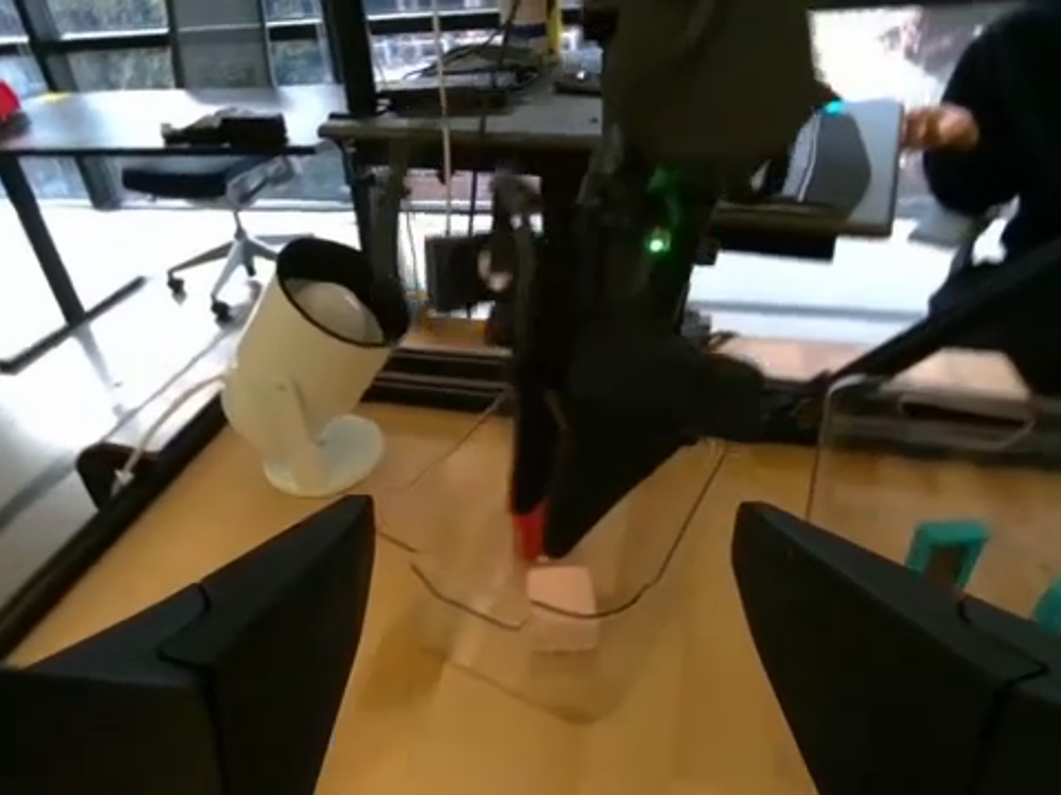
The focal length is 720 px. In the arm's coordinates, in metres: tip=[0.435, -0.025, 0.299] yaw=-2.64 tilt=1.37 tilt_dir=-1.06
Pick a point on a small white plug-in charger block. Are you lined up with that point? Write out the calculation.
Small white plug-in charger block: at (562, 628)
Where the gripper would land, going straight down: below the picture
Gap right in the picture ≈ 0.028 m
Gap up in the picture ≈ 0.234 m
Picture right, in the arm's axes = (cos(yaw), sin(yaw)) = (cos(-2.64), sin(-2.64)) = (-0.877, -0.481)
Picture up, in the arm's axes = (-sin(yaw), cos(yaw)) = (0.481, -0.877)
Move = gap right · picture right + gap up · picture up = 0.028 · (-0.877, -0.481) + 0.234 · (0.481, -0.877) = (0.088, -0.219) m
Target = tip + move = (0.435, -0.025) + (0.088, -0.219) = (0.523, -0.244) m
Length of the move = √(0.088² + (-0.219)²) = 0.236 m
Lined up (within 0.02 m)? 0.236 ≥ 0.02, so no
